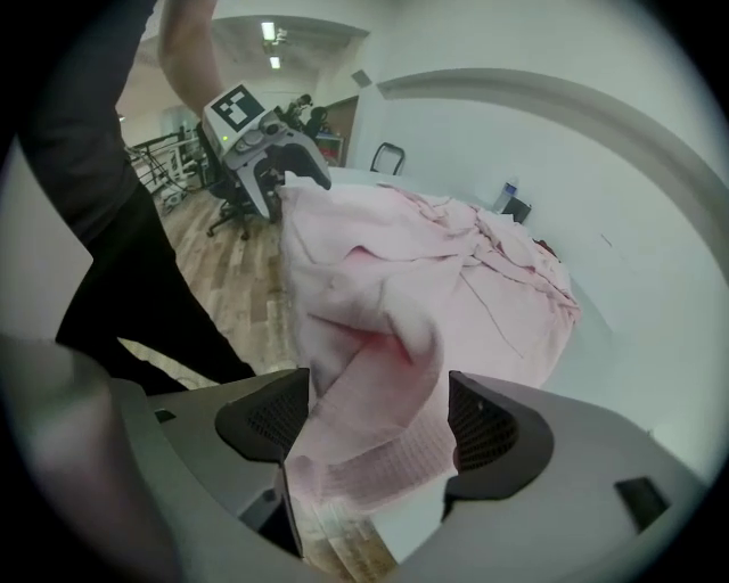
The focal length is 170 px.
Looking through the camera, pixel column 256, row 396 is about 2.0 inches away.
Looking through the camera, pixel column 502, row 155 is about 24.7 inches away.
Looking through the camera, pixel column 393, row 384 is about 4.7 inches away.
Looking through the camera, pixel column 525, row 290 is about 9.7 inches away.
Looking through the camera, pixel column 408, row 166 is about 50.7 inches away.
